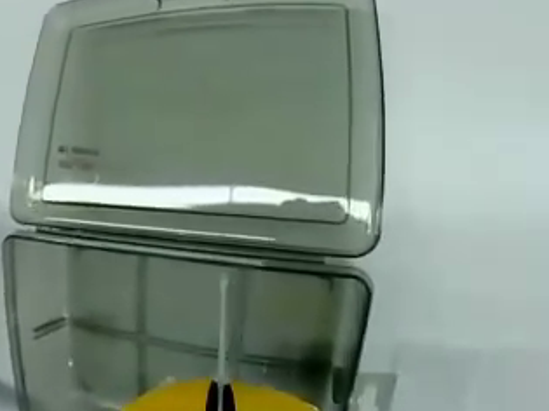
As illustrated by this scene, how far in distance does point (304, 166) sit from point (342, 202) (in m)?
0.020

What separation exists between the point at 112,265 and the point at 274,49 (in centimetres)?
13.5

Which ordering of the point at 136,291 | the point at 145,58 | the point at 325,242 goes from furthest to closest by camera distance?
the point at 136,291 > the point at 145,58 > the point at 325,242

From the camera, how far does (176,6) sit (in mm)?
148

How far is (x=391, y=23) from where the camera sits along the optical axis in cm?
16.3

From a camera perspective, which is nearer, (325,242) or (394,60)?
(325,242)

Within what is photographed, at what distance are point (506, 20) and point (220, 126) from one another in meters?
0.165

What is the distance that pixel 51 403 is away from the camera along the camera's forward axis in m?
0.160

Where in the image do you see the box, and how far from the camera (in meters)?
[100, 316], 0.183 meters

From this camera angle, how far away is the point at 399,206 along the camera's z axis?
16.4 cm

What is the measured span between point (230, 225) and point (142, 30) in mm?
101

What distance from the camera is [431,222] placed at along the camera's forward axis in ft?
0.532

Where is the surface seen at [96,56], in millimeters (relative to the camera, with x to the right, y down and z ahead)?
(-84, -74, 154)

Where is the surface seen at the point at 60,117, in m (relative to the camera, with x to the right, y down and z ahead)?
(-0.103, -0.045, 0.155)

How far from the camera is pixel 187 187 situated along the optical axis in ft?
0.482

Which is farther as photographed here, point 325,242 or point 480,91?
point 480,91

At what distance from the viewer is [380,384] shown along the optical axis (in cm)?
12.3

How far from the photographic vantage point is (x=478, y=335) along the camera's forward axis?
159 mm
